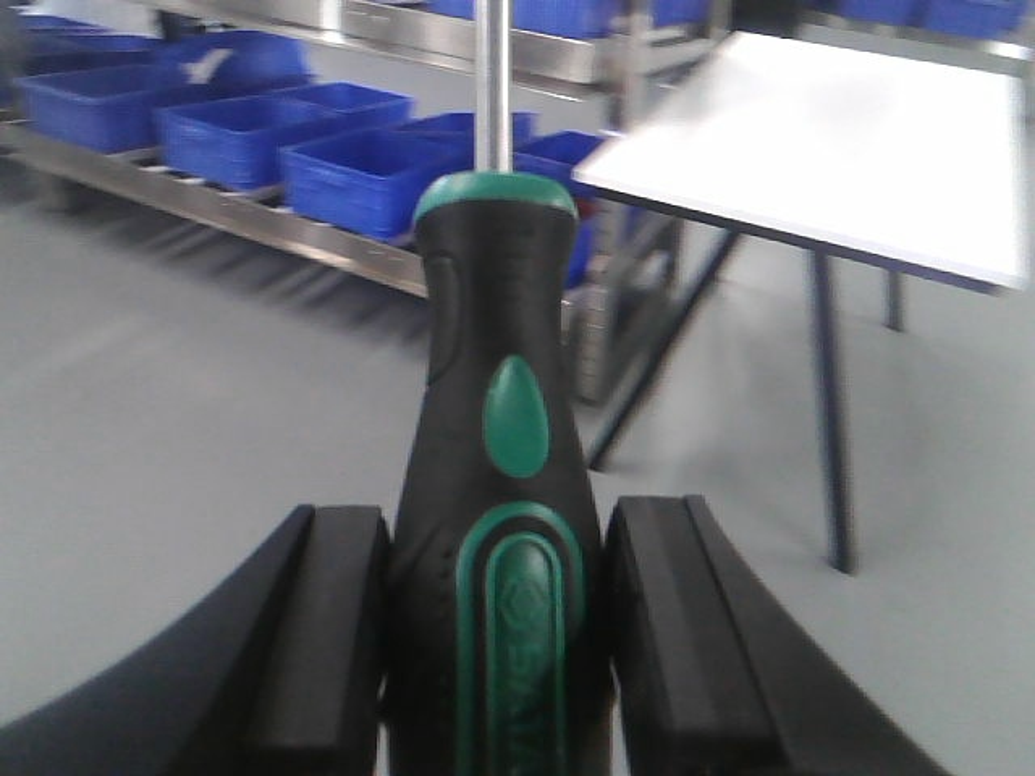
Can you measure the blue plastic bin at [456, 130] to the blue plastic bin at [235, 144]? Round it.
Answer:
70 centimeters
